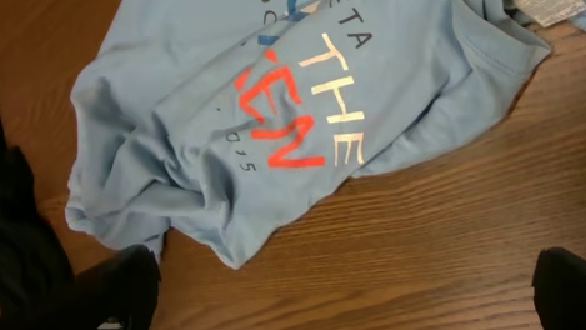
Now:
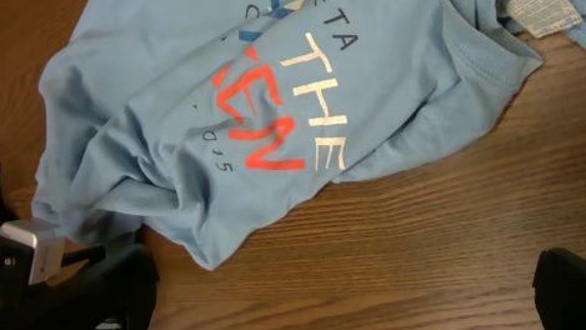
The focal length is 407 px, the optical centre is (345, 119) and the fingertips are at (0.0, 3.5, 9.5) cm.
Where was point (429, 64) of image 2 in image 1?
[441, 57]
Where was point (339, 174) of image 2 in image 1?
[358, 169]
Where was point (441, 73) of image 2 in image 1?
[453, 65]
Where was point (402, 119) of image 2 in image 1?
[417, 112]
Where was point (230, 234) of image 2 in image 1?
[254, 232]
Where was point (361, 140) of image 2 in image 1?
[378, 135]
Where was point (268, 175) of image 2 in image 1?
[289, 173]
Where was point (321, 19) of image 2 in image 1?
[336, 19]
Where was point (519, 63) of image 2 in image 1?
[527, 51]
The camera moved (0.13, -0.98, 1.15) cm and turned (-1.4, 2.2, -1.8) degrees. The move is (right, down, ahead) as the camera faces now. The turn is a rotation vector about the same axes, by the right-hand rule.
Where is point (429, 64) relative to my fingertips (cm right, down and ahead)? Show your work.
Same point in image 1: (441, 57)
Lens distortion: small
Corrected for the turn = (441, 57) rotated by (1.4, -2.2, 1.8) degrees = (427, 50)
Parallax in y = 50 - 64 = -14 px
Pixels from centre = 50 - 119 = -69 px
Depth = (focal length * move down - pixels from centre * move ahead) / parallax = (407 * (-0.98) - (-69) * 1.15) / (-14) = (-398.86 - (-79.35)) / (-14) = -319.51 / (-14) = 22.8 cm
Right of the camera = (x - centre x) * depth / focal length = (429 - 345) * 22.8 / 407 = 4.7 cm
Down from the camera = (y - centre y) * depth / focal length = (64 - 119) * 22.8 / 407 = -3.1 cm
From the fingertips = (right, down, depth) - fingertips = (4.7, -3.1, 22.8) - (0.0, 3.5, 9.5) = (4.7, -6.6, 13.3) cm
Between the fingers? no
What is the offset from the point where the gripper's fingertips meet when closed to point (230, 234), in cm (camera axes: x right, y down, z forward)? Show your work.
Same point in image 1: (254, 232)
Lens distortion: small
Corrected for the turn = (254, 232) rotated by (1.4, -2.2, 1.8) degrees = (235, 219)
Parallax in y = 219 - 234 = -15 px
Pixels from centre = 219 - 119 = 100 px
Depth = (focal length * move down - pixels from centre * move ahead) / parallax = (407 * (-0.98) - 100 * 1.15) / (-15) = (-398.86 - 115) / (-15) = -513.86 / (-15) = 34.3 cm
Right of the camera = (x - centre x) * depth / focal length = (230 - 345) * 34.3 / 407 = -9.7 cm
Down from the camera = (y - centre y) * depth / focal length = (234 - 119) * 34.3 / 407 = 9.7 cm
From the fingertips = (right, down, depth) - fingertips = (-9.7, 9.7, 34.3) - (0.0, 3.5, 9.5) = (-9.7, 6.2, 24.8) cm
Between the fingers? no
